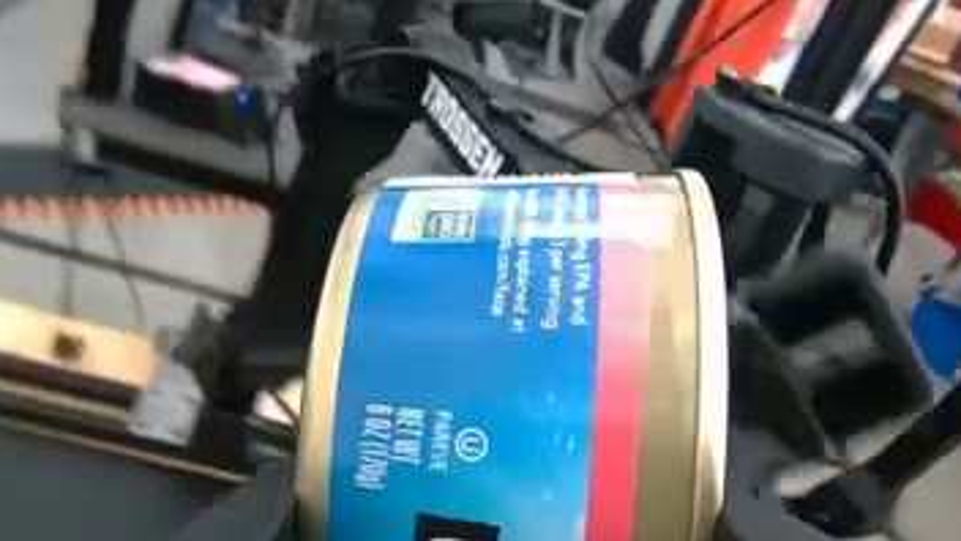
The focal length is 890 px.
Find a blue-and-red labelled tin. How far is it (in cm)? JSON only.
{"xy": [511, 452], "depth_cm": 9.2}
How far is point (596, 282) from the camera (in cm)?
9.6
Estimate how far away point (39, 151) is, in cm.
328.9
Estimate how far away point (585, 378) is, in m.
0.09
